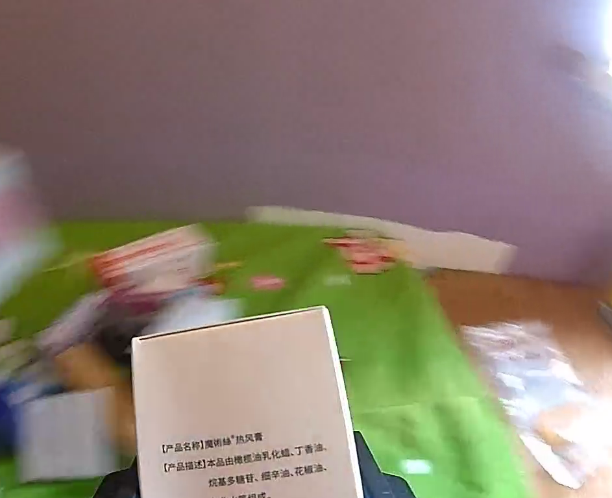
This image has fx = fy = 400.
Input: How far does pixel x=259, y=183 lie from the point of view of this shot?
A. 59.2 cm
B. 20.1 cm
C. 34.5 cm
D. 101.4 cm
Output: C
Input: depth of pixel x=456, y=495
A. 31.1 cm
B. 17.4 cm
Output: B
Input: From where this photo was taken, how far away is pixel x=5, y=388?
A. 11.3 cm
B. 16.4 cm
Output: B
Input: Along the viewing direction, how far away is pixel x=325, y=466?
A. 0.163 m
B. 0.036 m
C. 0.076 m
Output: C
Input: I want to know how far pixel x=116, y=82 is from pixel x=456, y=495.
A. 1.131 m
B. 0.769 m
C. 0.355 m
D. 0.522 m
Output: C
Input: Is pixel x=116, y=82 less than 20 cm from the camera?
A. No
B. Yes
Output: A
